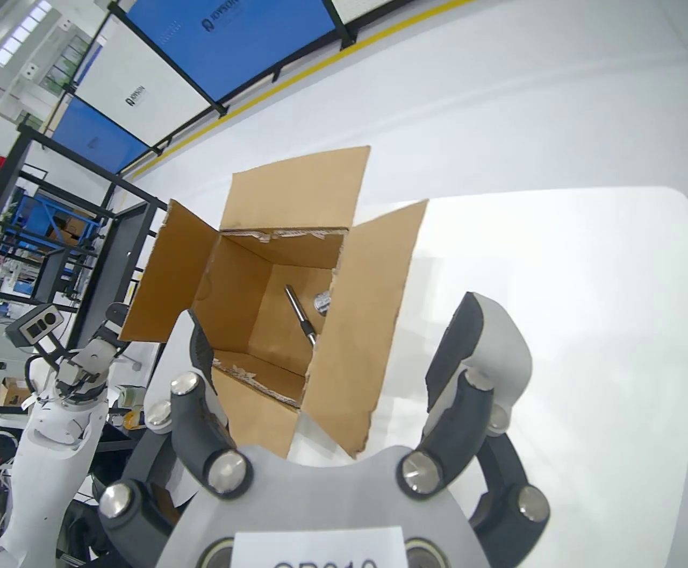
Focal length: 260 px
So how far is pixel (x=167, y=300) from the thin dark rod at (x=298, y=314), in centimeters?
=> 22.8 cm
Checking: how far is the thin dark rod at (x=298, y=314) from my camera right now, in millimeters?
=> 510 mm
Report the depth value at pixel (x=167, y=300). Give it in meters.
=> 0.450 m
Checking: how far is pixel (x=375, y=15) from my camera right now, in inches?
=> 65.8 in
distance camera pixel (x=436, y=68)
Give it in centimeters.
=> 137.7 cm
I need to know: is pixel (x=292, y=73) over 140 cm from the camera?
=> Yes
